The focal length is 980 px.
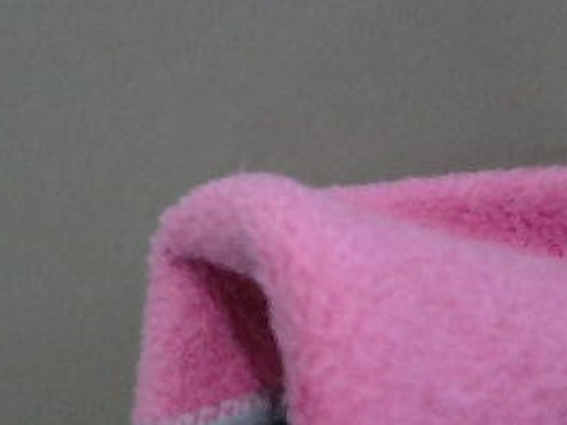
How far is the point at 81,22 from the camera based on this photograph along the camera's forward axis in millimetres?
184

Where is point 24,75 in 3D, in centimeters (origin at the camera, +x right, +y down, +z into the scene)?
(-5.0, -2.6, 18.4)

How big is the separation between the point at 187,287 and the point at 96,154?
0.03 m

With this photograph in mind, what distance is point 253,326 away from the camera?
0.574 ft

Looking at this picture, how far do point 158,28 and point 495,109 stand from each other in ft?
0.21

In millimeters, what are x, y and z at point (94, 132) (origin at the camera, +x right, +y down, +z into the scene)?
(-36, -15, 186)

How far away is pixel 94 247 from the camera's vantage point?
0.19 m

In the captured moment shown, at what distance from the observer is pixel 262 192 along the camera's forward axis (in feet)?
0.51

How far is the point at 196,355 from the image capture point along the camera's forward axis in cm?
17.6

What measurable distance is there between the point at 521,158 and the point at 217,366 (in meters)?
0.07

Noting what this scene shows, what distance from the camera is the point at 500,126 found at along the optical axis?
0.19 metres

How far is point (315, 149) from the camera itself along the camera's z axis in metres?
0.19

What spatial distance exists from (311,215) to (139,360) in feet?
0.19

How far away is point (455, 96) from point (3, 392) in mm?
105

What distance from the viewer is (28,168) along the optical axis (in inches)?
7.34

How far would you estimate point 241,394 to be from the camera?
0.581 feet

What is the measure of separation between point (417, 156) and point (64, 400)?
8.3cm

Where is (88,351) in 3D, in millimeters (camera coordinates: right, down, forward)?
(-38, 27, 191)
